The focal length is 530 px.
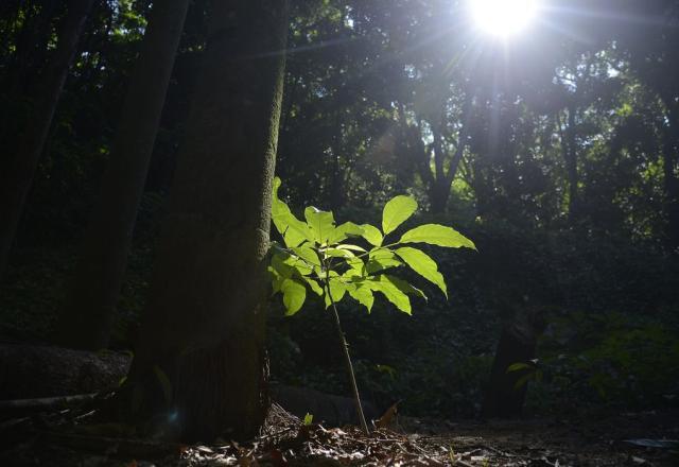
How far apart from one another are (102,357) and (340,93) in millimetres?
16382

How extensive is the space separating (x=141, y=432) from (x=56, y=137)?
982 centimetres

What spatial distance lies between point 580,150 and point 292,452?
28.3 meters

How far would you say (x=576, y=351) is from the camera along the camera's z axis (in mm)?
8234

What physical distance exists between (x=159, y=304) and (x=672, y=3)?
783 inches

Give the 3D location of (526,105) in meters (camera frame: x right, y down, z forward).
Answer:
(7.81, -5.33, 21.95)

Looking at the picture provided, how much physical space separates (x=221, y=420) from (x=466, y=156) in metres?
27.7

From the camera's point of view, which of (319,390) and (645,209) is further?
(645,209)

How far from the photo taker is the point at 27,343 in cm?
270

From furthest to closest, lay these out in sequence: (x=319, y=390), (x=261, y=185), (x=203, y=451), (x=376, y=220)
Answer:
(x=376, y=220) > (x=319, y=390) > (x=261, y=185) > (x=203, y=451)

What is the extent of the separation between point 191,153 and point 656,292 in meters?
14.6

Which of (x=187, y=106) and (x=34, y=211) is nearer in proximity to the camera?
(x=34, y=211)

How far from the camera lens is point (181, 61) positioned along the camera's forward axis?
1501 centimetres

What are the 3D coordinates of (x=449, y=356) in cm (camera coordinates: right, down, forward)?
(189, 211, 904)

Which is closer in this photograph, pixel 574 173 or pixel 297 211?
pixel 297 211

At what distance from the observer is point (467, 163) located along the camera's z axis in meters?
30.5

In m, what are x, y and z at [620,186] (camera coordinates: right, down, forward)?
(11.79, -1.98, 22.11)

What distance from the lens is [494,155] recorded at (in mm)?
22188

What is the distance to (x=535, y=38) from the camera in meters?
19.8

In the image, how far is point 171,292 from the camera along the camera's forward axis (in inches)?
65.0

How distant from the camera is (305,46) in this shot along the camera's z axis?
57.9 feet

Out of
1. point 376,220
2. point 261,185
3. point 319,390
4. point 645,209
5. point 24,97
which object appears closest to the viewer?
point 261,185

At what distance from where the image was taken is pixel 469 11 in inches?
721
